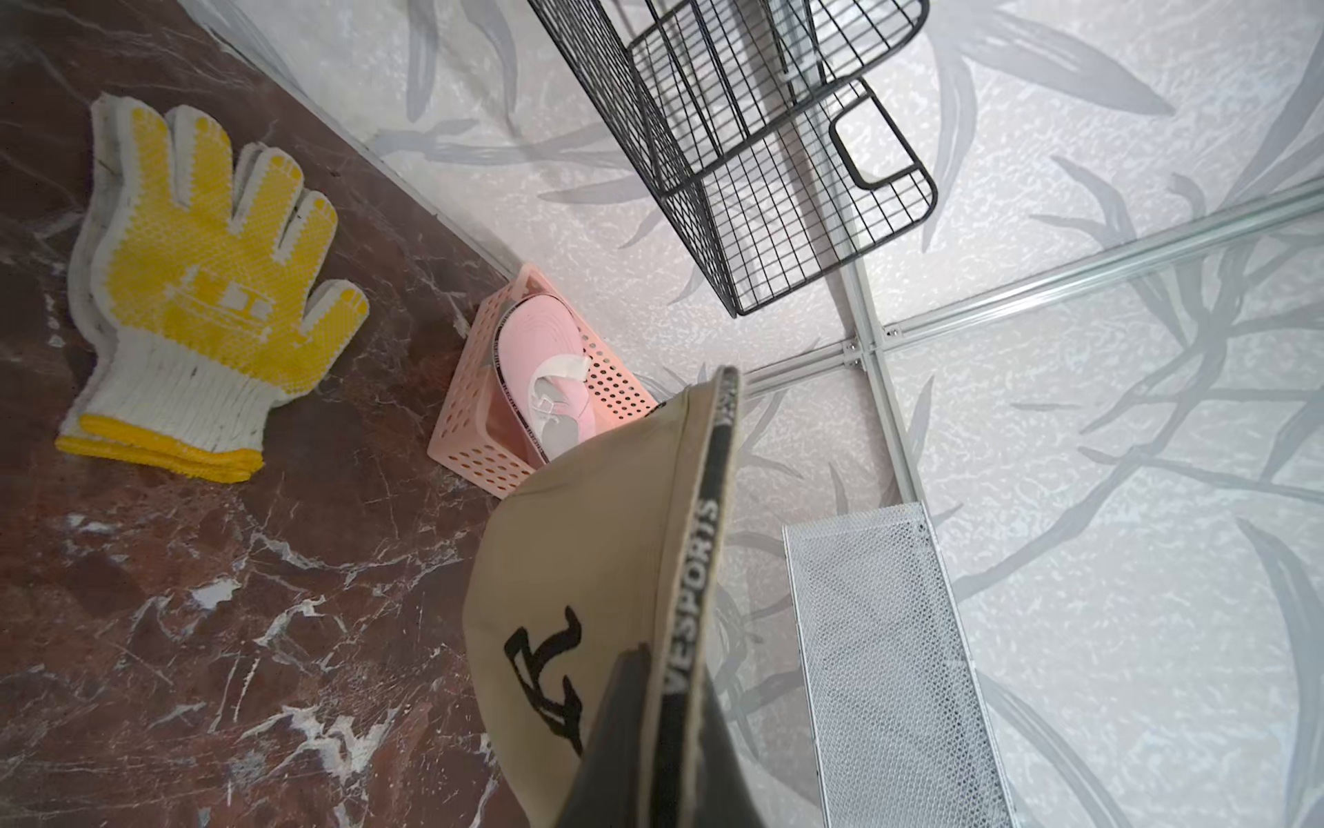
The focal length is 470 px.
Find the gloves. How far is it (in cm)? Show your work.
Pixel: (207, 264)
Edge pixels: (192, 476), (236, 165)
Span in the image = sqrt((236 - 192)^2 + (476 - 165)^2) = 314 px
True span ≈ 21.5 cm
Depth = focal length * true span / span in the image = 470 * 21.5 / 314 = 32.2 cm
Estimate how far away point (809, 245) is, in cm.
61.3
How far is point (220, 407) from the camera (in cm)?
28.4
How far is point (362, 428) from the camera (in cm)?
37.5
